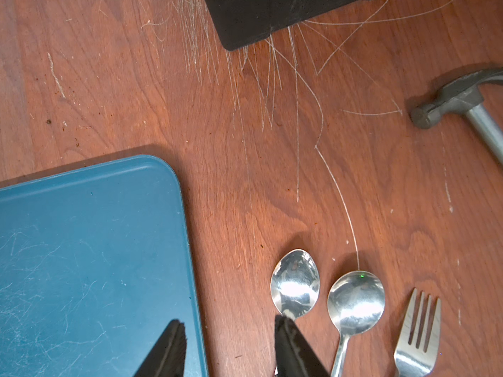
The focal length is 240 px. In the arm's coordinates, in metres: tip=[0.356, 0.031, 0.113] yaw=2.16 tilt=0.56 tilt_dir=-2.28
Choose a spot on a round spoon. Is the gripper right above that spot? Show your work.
Round spoon: at (355, 302)
Where the gripper would land: (255, 274)
Error right in the image: about 0.072 m
Error up in the image: about -0.012 m
Image right, in the arm's axes = (cos(yaw), sin(yaw)) = (cos(2.16), sin(2.16)) = (-0.556, 0.831)
Image up, in the arm's axes = (-sin(yaw), cos(yaw)) = (-0.831, -0.556)
Move = error right * image right + error up * image up = 0.072 * (-0.556, 0.831) + (-0.012) * (-0.831, -0.556) = (-0.030, 0.067) m
Goal = tip + move = (0.356, 0.031) + (-0.030, 0.067) = (0.326, 0.098) m
Length of the move = sqrt((-0.030)^2 + 0.067^2) = 0.073 m
Lined up (within 0.02 m)? 0.073 >= 0.02, so no
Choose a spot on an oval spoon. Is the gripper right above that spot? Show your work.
Oval spoon: at (296, 284)
Where the gripper would land: (255, 274)
Error right in the image: about 0.031 m
Error up in the image: about -0.003 m
Image right, in the arm's axes = (cos(yaw), sin(yaw)) = (cos(2.16), sin(2.16)) = (-0.556, 0.831)
Image up, in the arm's axes = (-sin(yaw), cos(yaw)) = (-0.831, -0.556)
Move = error right * image right + error up * image up = 0.031 * (-0.556, 0.831) + (-0.003) * (-0.831, -0.556) = (-0.015, 0.027) m
Goal = tip + move = (0.356, 0.031) + (-0.015, 0.027) = (0.341, 0.058) m
Length of the move = sqrt((-0.015)^2 + 0.027^2) = 0.031 m
Lined up (within 0.02 m)? 0.031 >= 0.02, so no
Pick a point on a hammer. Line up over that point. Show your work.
Hammer: at (492, 136)
Where the gripper would land: (255, 274)
Error right in the image: about 0.163 m
Error up in the image: about 0.095 m
Image right, in the arm's axes = (cos(yaw), sin(yaw)) = (cos(2.16), sin(2.16)) = (-0.556, 0.831)
Image up, in the arm's axes = (-sin(yaw), cos(yaw)) = (-0.831, -0.556)
Move = error right * image right + error up * image up = 0.163 * (-0.556, 0.831) + 0.095 * (-0.831, -0.556) = (-0.170, 0.083) m
Goal = tip + move = (0.356, 0.031) + (-0.170, 0.083) = (0.186, 0.114) m
Length of the move = sqrt((-0.170)^2 + 0.083^2) = 0.189 m
Lined up to begin with (within 0.02 m)? 0.189 >= 0.02, so no
